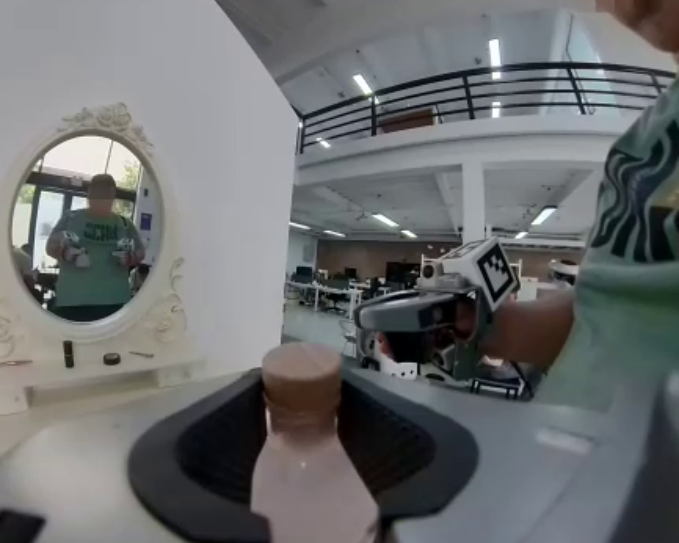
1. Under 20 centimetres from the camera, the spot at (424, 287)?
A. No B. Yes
A. No
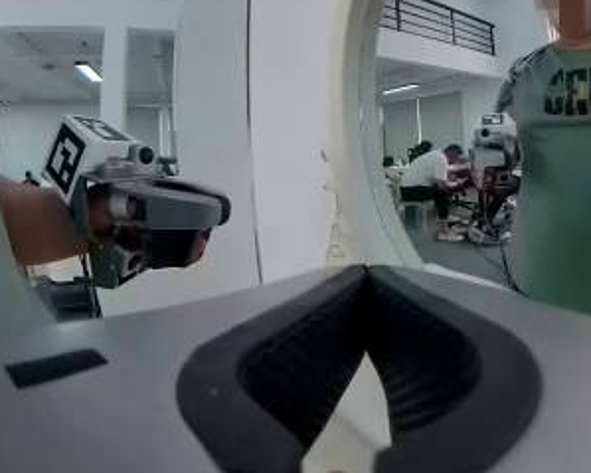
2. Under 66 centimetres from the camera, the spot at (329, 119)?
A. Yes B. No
A. Yes
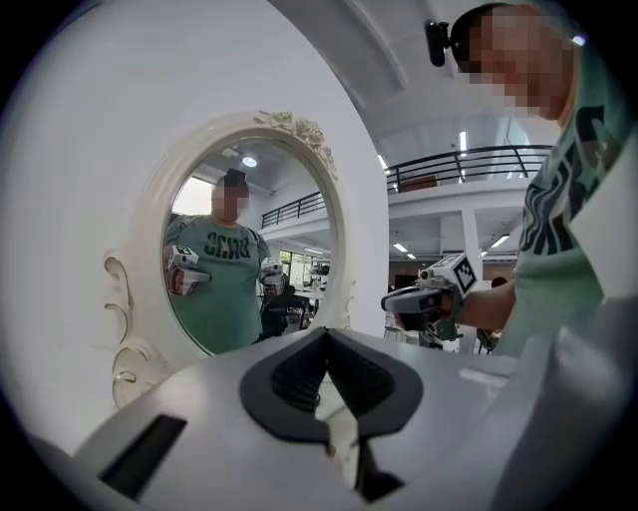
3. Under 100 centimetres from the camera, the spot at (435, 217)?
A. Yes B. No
B. No
